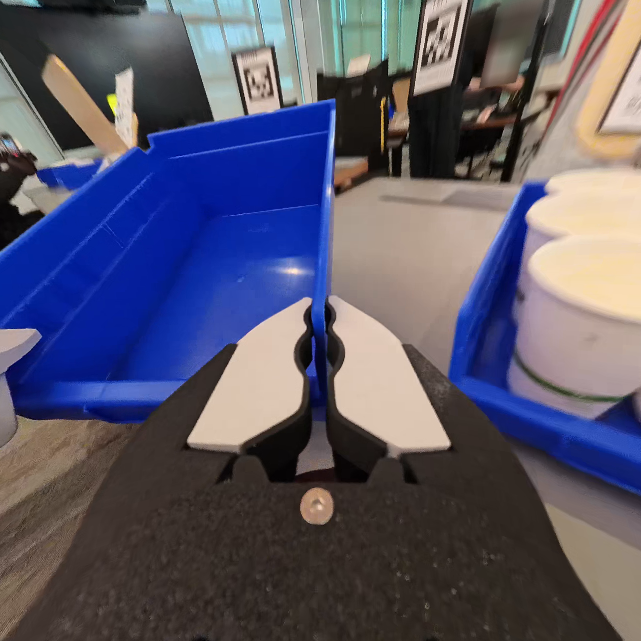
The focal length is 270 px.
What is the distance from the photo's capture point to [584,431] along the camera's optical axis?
0.487ft

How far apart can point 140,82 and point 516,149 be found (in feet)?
11.933

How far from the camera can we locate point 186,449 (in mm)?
62

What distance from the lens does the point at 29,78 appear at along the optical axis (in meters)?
2.305

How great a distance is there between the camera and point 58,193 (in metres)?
1.454

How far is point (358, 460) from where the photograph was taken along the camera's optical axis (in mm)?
71

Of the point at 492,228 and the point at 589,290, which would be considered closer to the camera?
the point at 589,290

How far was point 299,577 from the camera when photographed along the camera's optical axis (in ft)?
0.135

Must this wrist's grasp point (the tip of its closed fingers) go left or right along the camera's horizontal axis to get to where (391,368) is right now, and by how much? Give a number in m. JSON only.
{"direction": "right", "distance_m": 0.023}

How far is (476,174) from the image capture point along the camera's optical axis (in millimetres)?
2460

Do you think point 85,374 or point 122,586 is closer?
point 122,586

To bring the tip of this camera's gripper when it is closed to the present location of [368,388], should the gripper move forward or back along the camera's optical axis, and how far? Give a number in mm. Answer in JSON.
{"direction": "back", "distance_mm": 66}

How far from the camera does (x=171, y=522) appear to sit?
0.154 feet

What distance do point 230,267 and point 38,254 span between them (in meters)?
0.143

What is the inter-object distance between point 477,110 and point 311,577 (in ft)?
10.059

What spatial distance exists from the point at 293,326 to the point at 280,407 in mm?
38

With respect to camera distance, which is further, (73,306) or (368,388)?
(73,306)

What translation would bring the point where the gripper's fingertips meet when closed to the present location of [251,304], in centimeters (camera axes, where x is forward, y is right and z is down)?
(10.5, -6.3, -0.5)

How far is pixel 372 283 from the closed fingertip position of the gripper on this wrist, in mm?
255

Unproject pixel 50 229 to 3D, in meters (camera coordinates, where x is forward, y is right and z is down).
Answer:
(0.196, -0.197, -0.066)

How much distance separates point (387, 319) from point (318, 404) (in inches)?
7.95

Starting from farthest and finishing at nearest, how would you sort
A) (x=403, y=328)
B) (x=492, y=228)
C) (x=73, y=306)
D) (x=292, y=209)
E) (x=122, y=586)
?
(x=492, y=228) > (x=292, y=209) > (x=403, y=328) > (x=73, y=306) > (x=122, y=586)

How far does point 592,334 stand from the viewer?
14.5cm

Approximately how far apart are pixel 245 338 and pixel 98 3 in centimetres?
402.3

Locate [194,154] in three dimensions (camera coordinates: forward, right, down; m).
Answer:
(0.307, -0.143, -0.189)

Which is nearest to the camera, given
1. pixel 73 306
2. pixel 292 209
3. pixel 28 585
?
pixel 73 306

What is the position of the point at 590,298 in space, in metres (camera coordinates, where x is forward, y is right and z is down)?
(0.139, 0.140, -0.011)
